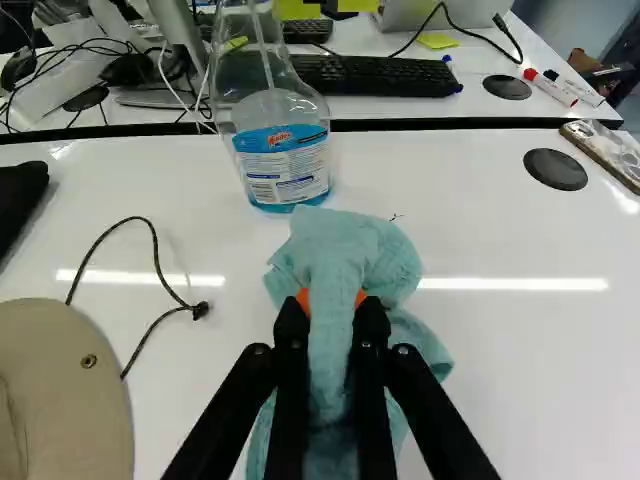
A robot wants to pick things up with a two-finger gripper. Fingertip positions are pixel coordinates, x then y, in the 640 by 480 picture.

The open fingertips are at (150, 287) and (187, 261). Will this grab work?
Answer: Yes

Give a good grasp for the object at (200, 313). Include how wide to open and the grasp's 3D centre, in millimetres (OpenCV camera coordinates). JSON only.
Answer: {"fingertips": [[152, 271], [178, 254]], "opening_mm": 32, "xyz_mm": [-183, 15, 266]}

